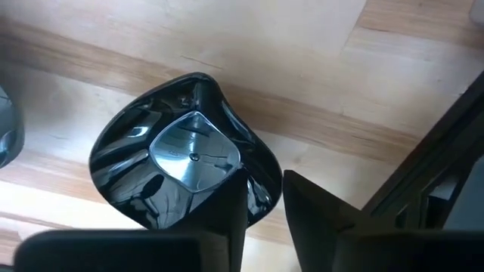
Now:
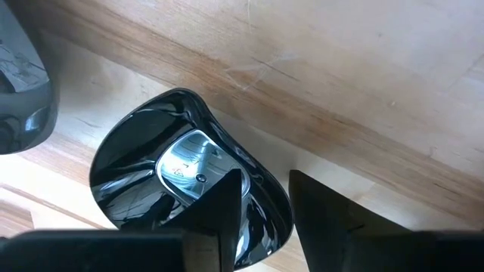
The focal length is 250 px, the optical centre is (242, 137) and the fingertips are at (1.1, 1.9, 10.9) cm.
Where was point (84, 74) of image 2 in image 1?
[43, 94]
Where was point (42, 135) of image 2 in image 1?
[11, 156]
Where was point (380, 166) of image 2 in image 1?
[309, 129]
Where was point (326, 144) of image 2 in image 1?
[262, 118]
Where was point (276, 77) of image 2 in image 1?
[206, 69]
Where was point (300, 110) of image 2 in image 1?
[233, 94]
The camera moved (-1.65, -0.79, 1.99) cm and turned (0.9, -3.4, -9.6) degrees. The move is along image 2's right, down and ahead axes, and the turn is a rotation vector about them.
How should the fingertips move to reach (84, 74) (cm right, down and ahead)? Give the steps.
In image 1: (43, 94)
Lens distortion: small
With the camera's turn undone = (43, 94) rotated by (-0.9, 3.4, 9.6) degrees = (76, 70)
Parallax in x = 76 - 84 = -8 px, too small to triangulate
Estimated depth ≈ 10.7 cm
Right of the camera ≈ -6.9 cm
Down from the camera ≈ -2.8 cm
From the fingertips = (right, down, depth) - fingertips = (-6.9, -2.8, 10.7) - (1.1, 1.9, 10.9) = (-8.0, -4.7, -0.2) cm
If I closed now, would that point be between the fingertips? no
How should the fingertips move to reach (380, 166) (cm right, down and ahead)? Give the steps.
In image 1: (309, 129)
Lens distortion: small
With the camera's turn undone = (309, 129) rotated by (-0.9, 3.4, 9.6) degrees = (325, 146)
Parallax in x = 325 - 380 = -55 px
Pixels from centre = 325 - 242 = 83 px
Depth = (focal length · move right - pixels from centre · move ahead) / parallax = (250 · (-1.65) - 83 · 1.99) / (-55) = (-412.5 - 165.17) / (-55) = -577.67 / (-55) = 10.5 cm
Right of the camera = (x - centre x) · depth / focal length = (380 - 242) · 10.5 / 250 = 5.8 cm
Down from the camera = (y - centre y) · depth / focal length = (166 - 137) · 10.5 / 250 = 1.2 cm
From the fingertips = (right, down, depth) - fingertips = (5.8, 1.2, 10.5) - (1.1, 1.9, 10.9) = (4.7, -0.7, -0.4) cm
If I closed now, would that point be between the fingertips? maybe
